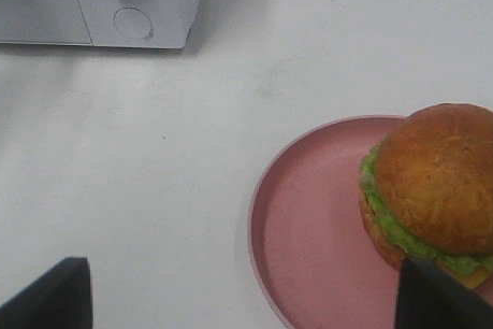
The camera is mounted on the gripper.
The left-right offset of the burger at (x=458, y=192) with respect to the end effector is 12.5 centimetres right.
Measured from the fingertips, the pink plate at (x=310, y=249) is 27.6 centimetres away.
The burger at (x=458, y=192) lies at roughly 30.8 centimetres from the camera.
